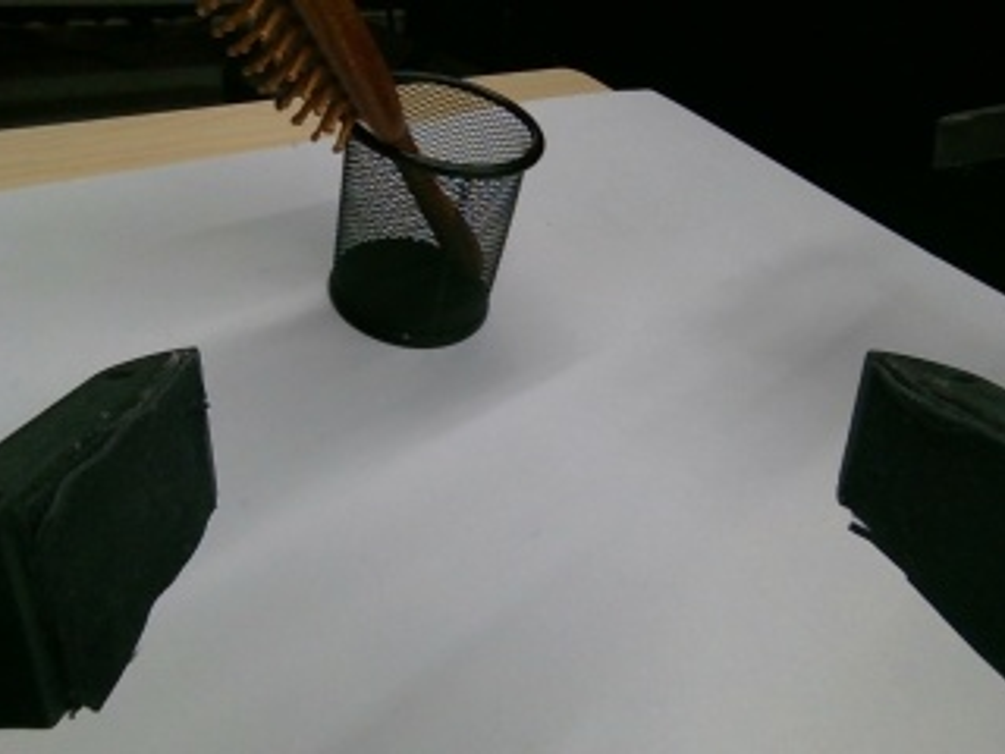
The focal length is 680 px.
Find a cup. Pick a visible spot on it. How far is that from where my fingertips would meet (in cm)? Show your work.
Where the fingertips would meet: at (543, 389), depth ≈ 11.2 cm
Cup: at (431, 196), depth ≈ 27.5 cm
Ahead = object depth − fingertip depth = 27.5 − 11.2 = 16.3 cm
Right of the fingertips ≈ -3.0 cm
Down from the fingertips ≈ -7.5 cm
Distance = √(ahead² + right² + down²) = √(16.3² + (-3.0)² + (-7.5)²) = 18.2 cm
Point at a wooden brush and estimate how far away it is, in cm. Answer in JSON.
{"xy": [306, 42], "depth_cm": 21.8}
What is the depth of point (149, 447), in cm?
7.5
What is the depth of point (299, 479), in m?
0.265
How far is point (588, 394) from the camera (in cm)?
33.7
